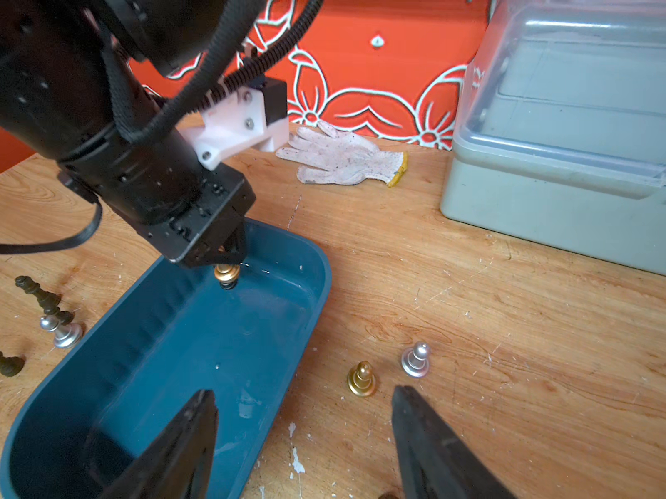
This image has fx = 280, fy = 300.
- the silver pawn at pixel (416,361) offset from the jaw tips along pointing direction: 11.8 centimetres.
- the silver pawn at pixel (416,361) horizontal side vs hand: Right.
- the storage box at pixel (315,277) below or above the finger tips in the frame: Above.
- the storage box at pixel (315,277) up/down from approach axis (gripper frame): 7.1 centimetres down.
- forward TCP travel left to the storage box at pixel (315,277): 18.2 centimetres.
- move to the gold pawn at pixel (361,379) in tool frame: 4.8 centimetres right, 11.7 centimetres down, 10.4 centimetres forward.
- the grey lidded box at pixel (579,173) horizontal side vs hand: Right.
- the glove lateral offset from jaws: 5.7 centimetres right.
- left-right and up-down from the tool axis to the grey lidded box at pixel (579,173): 25.1 centimetres right, 2.7 centimetres up.
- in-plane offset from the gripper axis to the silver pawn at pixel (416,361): 9.8 centimetres right, 11.2 centimetres down.
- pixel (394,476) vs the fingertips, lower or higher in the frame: Lower.
